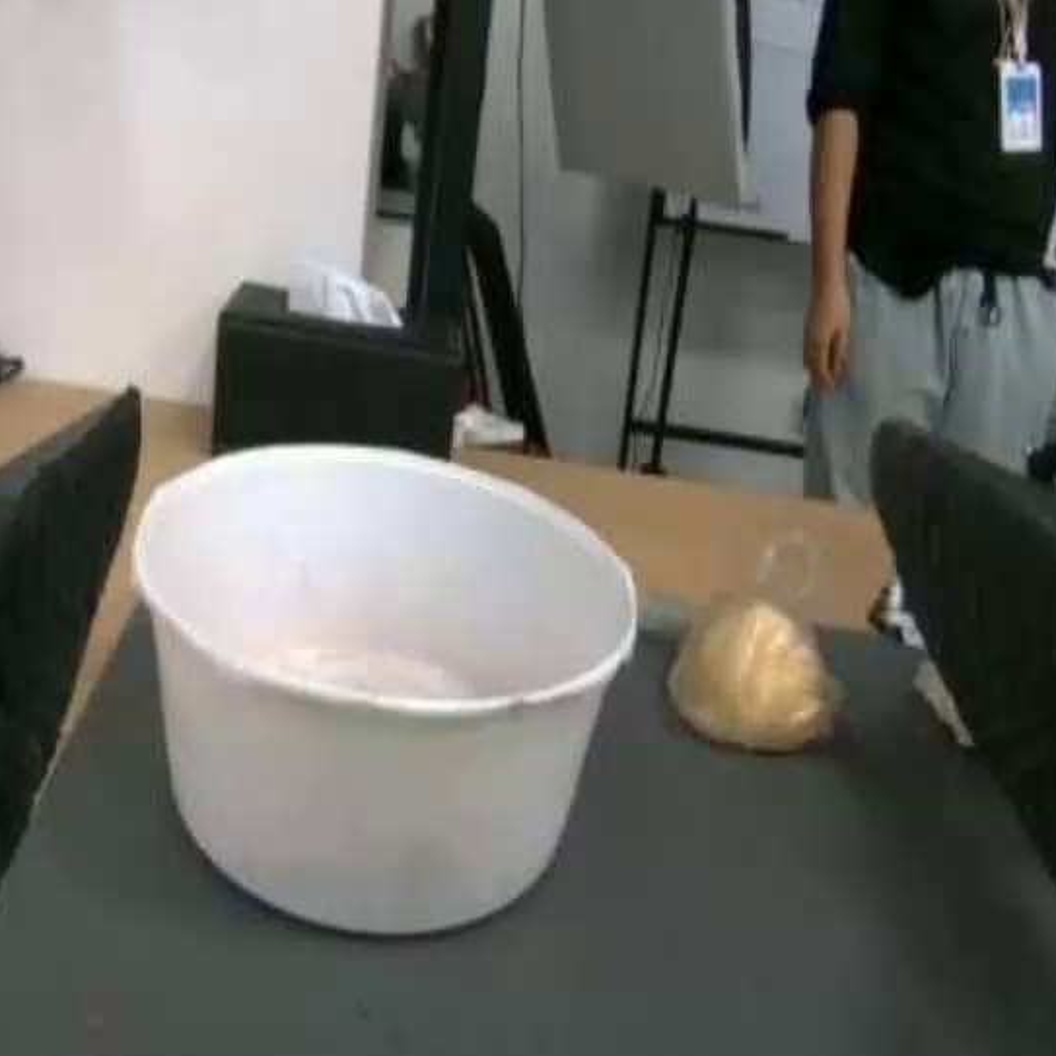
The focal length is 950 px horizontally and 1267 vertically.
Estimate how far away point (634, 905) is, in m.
0.41
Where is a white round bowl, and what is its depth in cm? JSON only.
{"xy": [393, 634], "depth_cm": 53.7}
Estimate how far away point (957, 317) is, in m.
1.83
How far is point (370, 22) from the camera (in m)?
0.83
